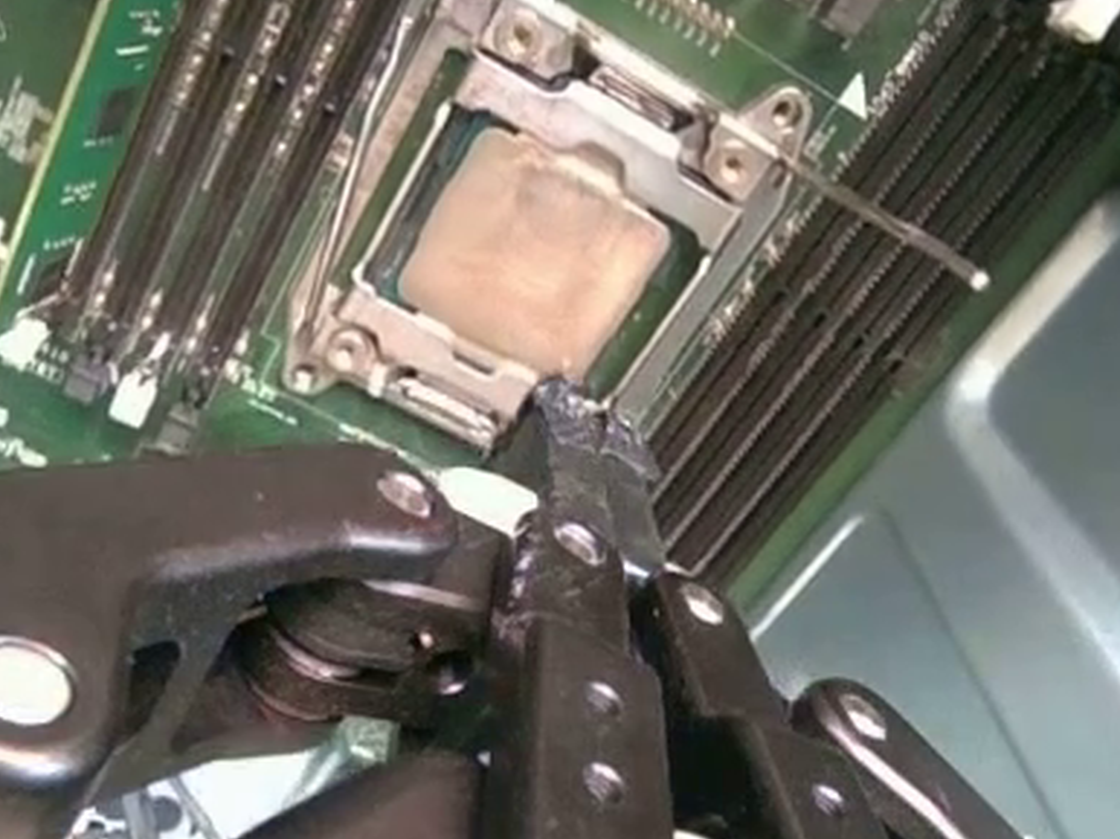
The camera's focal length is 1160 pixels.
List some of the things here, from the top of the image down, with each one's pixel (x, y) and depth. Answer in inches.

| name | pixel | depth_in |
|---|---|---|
| black RAM slot | [895, 291] | 9.2 |
| black RAM slot | [793, 306] | 9.3 |
| black RAM slot | [767, 512] | 10.3 |

